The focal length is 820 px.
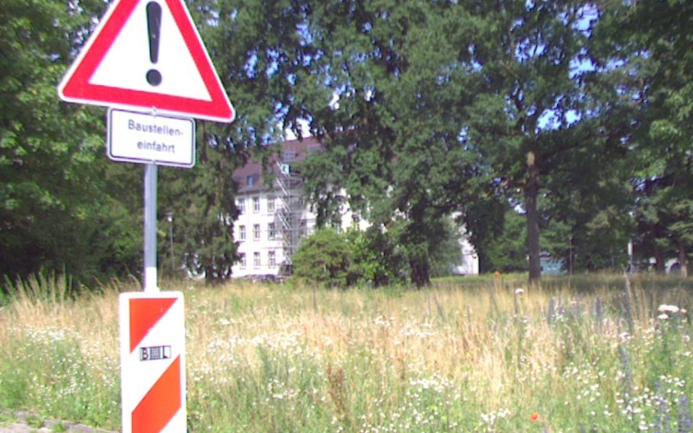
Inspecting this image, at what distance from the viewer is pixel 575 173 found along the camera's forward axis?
1449 inches

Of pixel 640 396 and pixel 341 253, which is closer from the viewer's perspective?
pixel 640 396

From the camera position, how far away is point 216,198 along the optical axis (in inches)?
2468

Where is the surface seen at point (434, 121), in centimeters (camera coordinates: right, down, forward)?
(450, -462, 4139)

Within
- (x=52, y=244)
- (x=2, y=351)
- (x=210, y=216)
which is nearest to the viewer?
(x=2, y=351)

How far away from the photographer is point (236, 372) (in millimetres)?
7544

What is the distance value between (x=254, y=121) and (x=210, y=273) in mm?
15994

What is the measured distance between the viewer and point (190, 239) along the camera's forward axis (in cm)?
5969

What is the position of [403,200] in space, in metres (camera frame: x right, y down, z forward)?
(2.72, -0.74, 38.47)

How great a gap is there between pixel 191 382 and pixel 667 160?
23.3m

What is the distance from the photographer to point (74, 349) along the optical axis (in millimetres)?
8787

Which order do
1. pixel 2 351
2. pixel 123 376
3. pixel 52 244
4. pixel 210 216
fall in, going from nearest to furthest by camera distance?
1. pixel 123 376
2. pixel 2 351
3. pixel 52 244
4. pixel 210 216

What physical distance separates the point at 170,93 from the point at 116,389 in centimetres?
432

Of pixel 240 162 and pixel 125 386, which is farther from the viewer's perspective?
pixel 240 162

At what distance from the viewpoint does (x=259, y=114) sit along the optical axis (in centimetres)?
5209

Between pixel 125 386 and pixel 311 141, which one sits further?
pixel 311 141

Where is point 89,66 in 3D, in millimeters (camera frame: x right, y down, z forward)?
(-1116, -631, 3704)

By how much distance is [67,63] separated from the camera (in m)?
3.64

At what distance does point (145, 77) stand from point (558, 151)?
41.8m

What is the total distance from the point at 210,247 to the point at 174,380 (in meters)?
53.9

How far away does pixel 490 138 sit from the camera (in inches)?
1657

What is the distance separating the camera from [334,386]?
23.5ft

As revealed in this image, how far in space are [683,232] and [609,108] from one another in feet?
73.2
